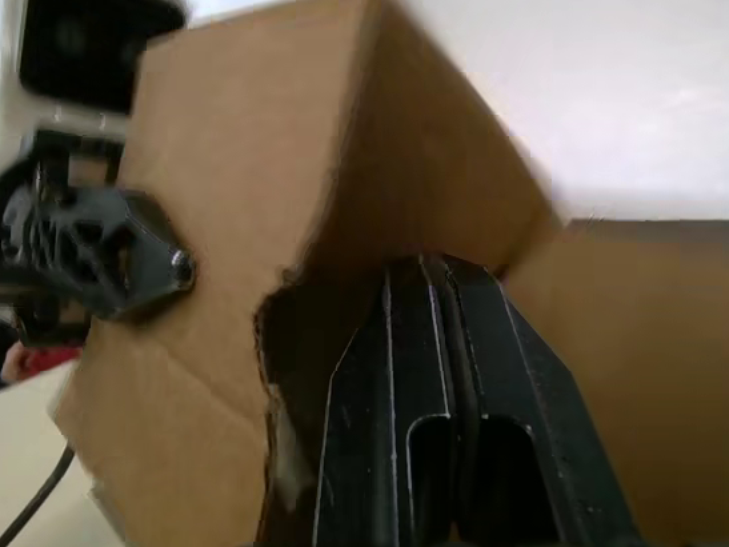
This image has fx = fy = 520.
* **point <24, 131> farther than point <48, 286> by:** 22mm
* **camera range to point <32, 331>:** 150mm
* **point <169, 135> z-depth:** 109mm
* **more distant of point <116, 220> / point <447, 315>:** point <116, 220>
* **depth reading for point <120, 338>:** 120mm
